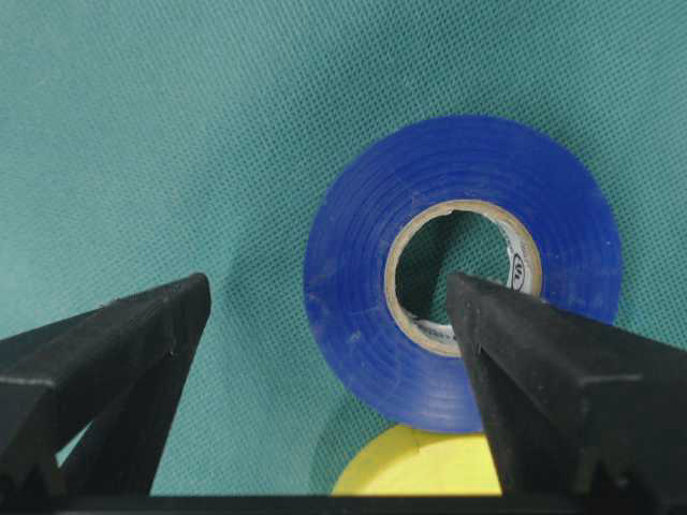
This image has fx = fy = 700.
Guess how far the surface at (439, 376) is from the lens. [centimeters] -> 16 centimeters.
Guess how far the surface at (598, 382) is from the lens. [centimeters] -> 9 centimeters.
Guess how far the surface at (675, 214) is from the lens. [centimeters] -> 17 centimeters.
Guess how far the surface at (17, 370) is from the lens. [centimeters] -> 9 centimeters.
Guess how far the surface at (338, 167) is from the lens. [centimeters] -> 17 centimeters.
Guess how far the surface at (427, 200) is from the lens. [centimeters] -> 16 centimeters.
